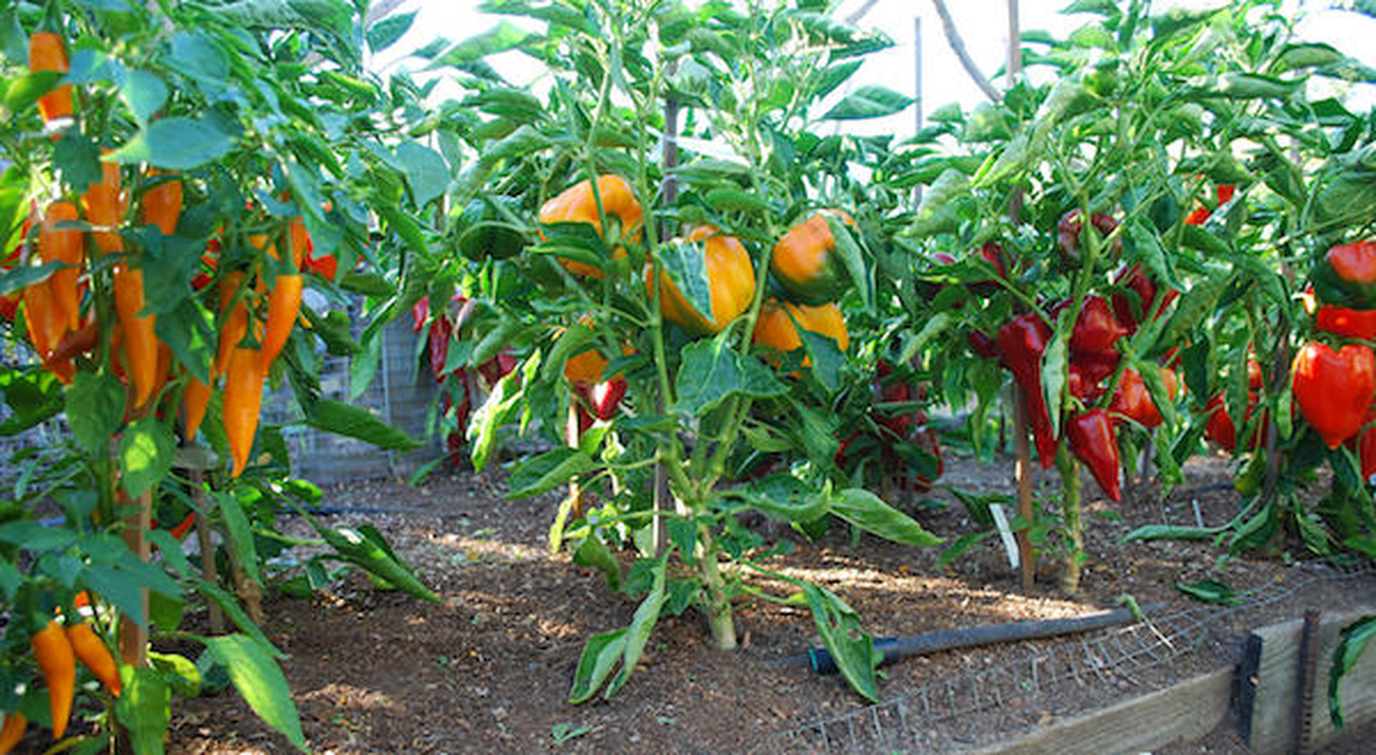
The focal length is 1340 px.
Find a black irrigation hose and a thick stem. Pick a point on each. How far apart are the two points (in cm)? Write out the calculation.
Black irrigation hose: pixel (971, 636), depth ≈ 123.2 cm
Thick stem: pixel (1072, 522), depth ≈ 133.5 cm
Offset across the image ≈ 15.4 cm
Depth offset = 133.5 - 123.2 = 10.3 cm
Distance = √(offset across the image² + depth offset²) = √(15.4² + 10.3²) = 18.5 cm
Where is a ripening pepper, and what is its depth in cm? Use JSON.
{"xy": [1028, 375], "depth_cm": 125.4}
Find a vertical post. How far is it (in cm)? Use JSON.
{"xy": [666, 230], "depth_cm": 115.4}
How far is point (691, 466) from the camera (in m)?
1.13
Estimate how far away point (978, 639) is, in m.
1.23
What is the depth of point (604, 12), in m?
1.04
